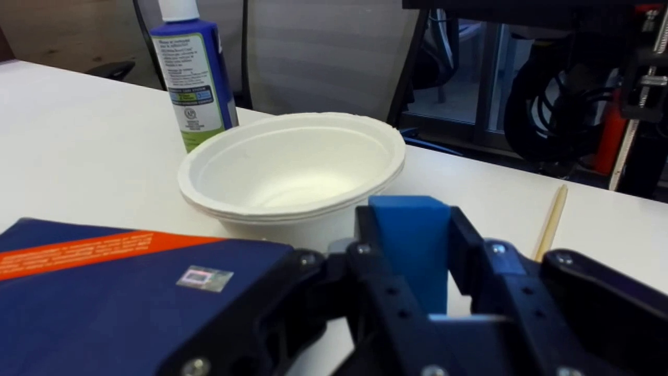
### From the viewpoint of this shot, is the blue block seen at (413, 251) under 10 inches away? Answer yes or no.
Yes

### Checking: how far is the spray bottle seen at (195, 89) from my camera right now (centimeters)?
Around 30.5 centimeters

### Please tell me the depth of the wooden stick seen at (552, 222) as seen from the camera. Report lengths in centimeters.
Around 27.8 centimeters

